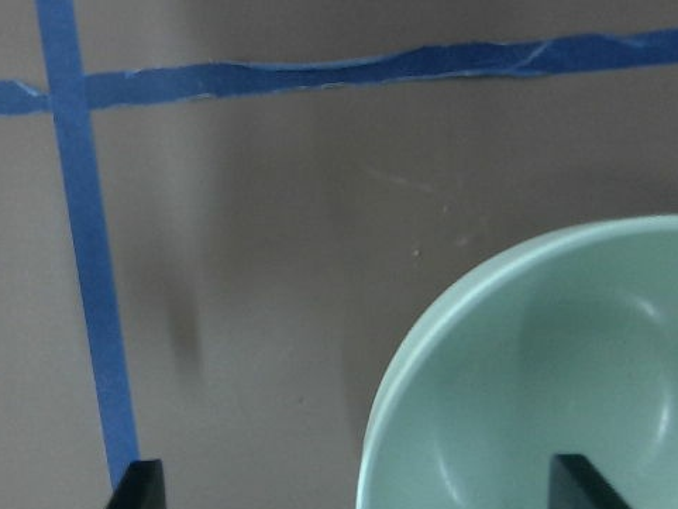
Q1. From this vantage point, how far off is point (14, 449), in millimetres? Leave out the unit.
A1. 194

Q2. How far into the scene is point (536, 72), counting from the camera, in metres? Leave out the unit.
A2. 0.188

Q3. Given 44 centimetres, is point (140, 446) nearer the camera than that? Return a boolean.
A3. True

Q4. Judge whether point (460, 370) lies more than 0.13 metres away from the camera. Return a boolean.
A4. True

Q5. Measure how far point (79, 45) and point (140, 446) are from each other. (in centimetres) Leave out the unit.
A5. 11.8

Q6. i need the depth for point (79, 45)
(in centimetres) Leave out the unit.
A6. 17.4

